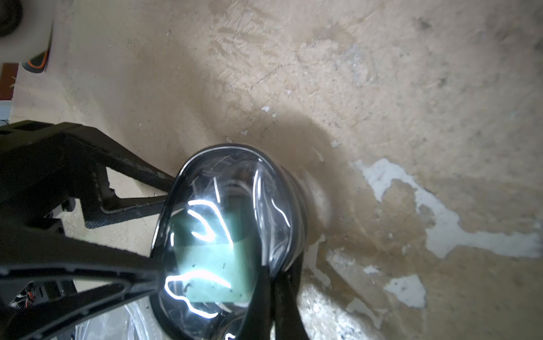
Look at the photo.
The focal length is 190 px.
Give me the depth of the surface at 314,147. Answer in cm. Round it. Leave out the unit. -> 10
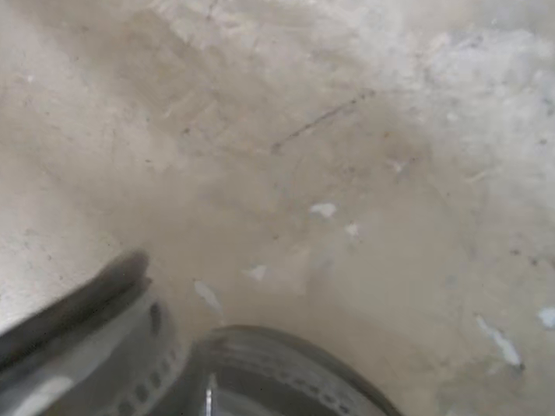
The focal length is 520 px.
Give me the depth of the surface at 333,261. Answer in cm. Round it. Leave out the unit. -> 12
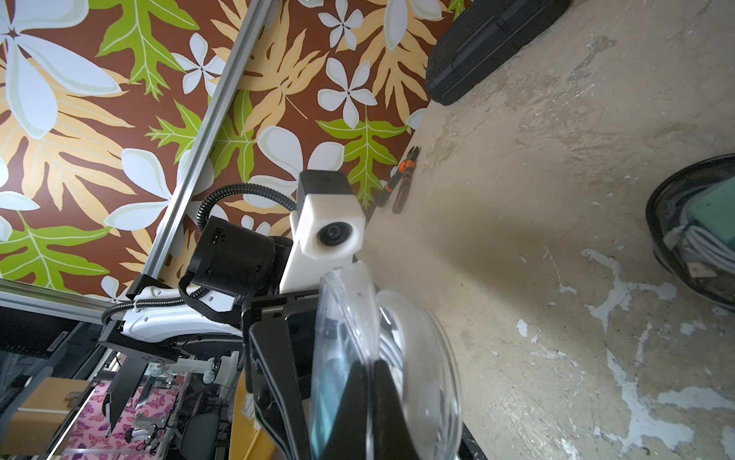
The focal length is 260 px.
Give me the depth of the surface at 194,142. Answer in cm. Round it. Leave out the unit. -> 51
